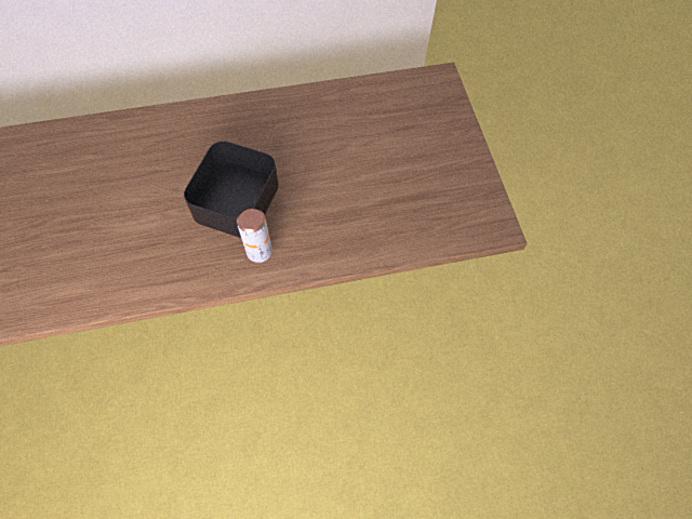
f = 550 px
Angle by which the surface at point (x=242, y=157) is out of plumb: 0°
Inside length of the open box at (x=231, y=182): 6.6 inches
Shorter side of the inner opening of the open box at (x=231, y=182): 5.8 inches
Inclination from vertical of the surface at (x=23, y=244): 90°
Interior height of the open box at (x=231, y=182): 3.0 inches
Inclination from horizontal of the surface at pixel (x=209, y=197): 1°
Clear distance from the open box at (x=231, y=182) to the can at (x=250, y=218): 0.6 inches
